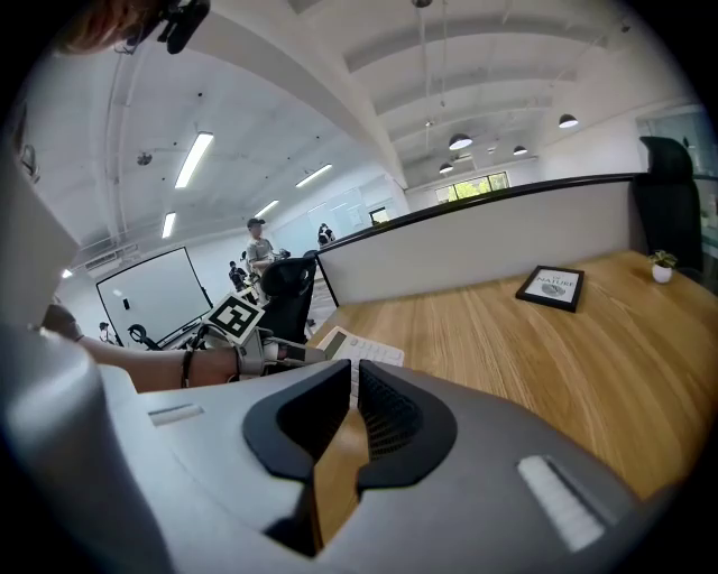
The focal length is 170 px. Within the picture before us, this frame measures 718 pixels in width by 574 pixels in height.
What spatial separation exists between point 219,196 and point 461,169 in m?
8.481

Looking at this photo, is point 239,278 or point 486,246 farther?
point 239,278

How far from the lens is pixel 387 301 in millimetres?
606

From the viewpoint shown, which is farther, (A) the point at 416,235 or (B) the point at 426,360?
(A) the point at 416,235

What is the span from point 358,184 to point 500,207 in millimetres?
5388

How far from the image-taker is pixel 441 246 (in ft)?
1.613

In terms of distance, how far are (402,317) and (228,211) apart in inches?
284.13

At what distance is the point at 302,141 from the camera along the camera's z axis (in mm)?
3508

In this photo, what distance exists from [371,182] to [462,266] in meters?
5.486

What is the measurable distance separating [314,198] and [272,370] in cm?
603.1

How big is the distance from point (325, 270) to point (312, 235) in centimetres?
550.4

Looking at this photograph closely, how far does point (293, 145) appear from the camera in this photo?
3511 millimetres

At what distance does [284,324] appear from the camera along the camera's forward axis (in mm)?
765

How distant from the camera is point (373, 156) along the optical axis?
253.0 centimetres

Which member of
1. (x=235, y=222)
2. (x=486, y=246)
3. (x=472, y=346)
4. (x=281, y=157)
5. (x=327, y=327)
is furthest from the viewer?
(x=235, y=222)

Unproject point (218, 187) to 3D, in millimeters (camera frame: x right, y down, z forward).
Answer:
(-3987, -2688, 3645)

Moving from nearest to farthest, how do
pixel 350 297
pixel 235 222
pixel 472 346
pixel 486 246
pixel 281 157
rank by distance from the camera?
pixel 472 346
pixel 486 246
pixel 350 297
pixel 281 157
pixel 235 222

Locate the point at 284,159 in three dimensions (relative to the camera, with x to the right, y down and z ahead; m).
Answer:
(-2.107, -3.497, 4.010)

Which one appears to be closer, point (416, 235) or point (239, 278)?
point (416, 235)

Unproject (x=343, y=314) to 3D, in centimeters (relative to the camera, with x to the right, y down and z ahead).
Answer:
(-5.4, 12.3, 63.0)

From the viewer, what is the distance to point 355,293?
69.2cm

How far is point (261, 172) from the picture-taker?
13.421 ft

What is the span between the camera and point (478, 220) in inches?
16.56
